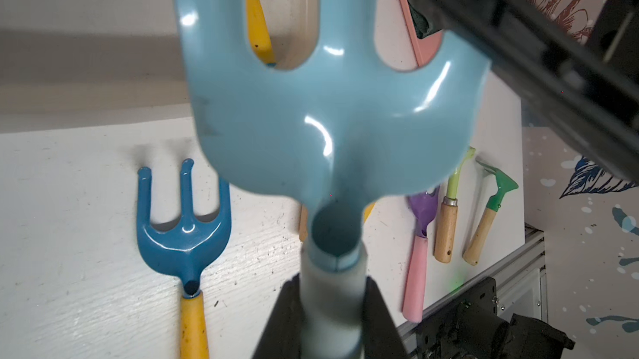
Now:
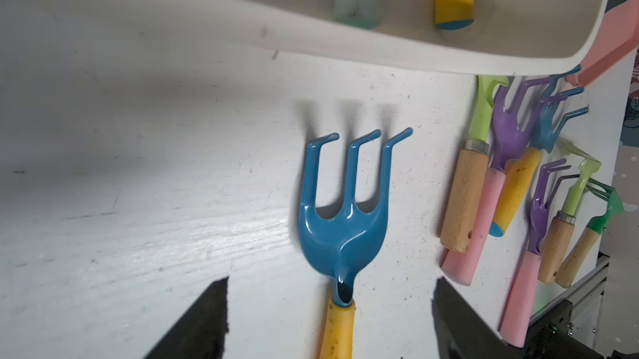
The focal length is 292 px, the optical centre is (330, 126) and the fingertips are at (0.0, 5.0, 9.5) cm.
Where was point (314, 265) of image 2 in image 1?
[156, 269]
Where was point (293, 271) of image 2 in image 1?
[144, 276]
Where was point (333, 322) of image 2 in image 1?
[182, 311]
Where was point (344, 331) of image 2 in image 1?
[192, 317]
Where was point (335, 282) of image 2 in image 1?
[182, 280]
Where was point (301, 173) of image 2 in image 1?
[137, 200]
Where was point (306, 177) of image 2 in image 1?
[140, 202]
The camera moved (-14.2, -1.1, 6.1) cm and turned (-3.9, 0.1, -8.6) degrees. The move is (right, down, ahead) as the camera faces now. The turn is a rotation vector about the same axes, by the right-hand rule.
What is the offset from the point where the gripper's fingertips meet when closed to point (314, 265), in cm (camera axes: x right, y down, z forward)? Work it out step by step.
In image 1: (156, 269)
Lens distortion: small
Without the rotation = (156, 269) rotated by (3.9, -0.1, 8.6) degrees = (143, 219)
Shift in x = 143 - 314 = -171 px
Pixels from centre = 143 - 330 = -187 px
Depth = (focal length * move right - pixels from centre * move ahead) / shift = (292 * (-14.2) - (-187) * 6.1) / (-171) = (-4146.4 - (-1140.7)) / (-171) = -3005.7 / (-171) = 17.6 cm
Right of the camera ~ -1.0 cm
Down from the camera ~ 7.9 cm
From the fingertips = (right, down, depth) - fingertips = (-1.0, 7.9, 17.6) - (0.0, 5.0, 9.5) = (-1.0, 2.9, 8.1) cm
Is that point where the fingertips would close? no
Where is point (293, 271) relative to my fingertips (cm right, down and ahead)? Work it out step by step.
In image 1: (144, 276)
Lens distortion: small
Without the rotation = (144, 276) rotated by (3.9, -0.1, 8.6) degrees = (130, 224)
Shift in x = 130 - 293 = -163 px
Pixels from centre = 130 - 330 = -200 px
Depth = (focal length * move right - pixels from centre * move ahead) / shift = (292 * (-14.2) - (-200) * 6.1) / (-163) = (-4146.4 - (-1220)) / (-163) = -2926.4 / (-163) = 18.0 cm
Right of the camera ~ -2.3 cm
Down from the camera ~ 8.4 cm
From the fingertips = (right, down, depth) - fingertips = (-2.3, 8.4, 18.0) - (0.0, 5.0, 9.5) = (-2.3, 3.4, 8.5) cm
Is that point where the fingertips would close? no
